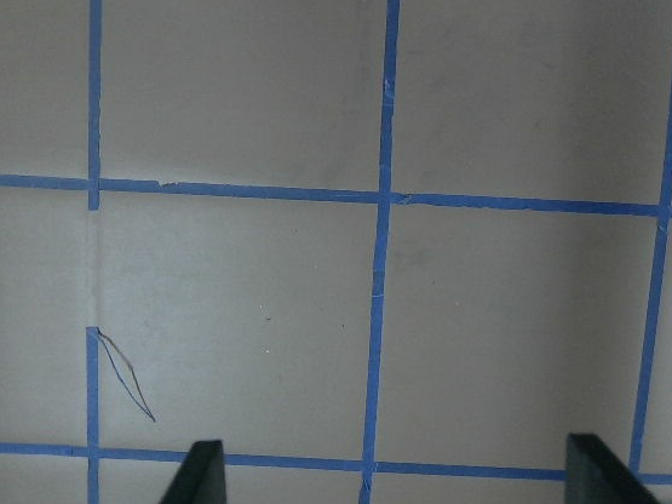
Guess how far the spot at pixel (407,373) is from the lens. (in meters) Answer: I'd estimate 0.496 meters.
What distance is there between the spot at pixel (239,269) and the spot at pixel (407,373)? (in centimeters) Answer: My estimate is 17.3 centimeters.
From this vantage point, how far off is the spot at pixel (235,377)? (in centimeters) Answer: Depth: 50.1 centimeters.
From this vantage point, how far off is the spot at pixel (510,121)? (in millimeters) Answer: About 466 millimeters.
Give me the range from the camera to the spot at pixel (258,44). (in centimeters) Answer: Approximately 46.3 centimeters.
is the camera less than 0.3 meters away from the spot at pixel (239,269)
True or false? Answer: False.
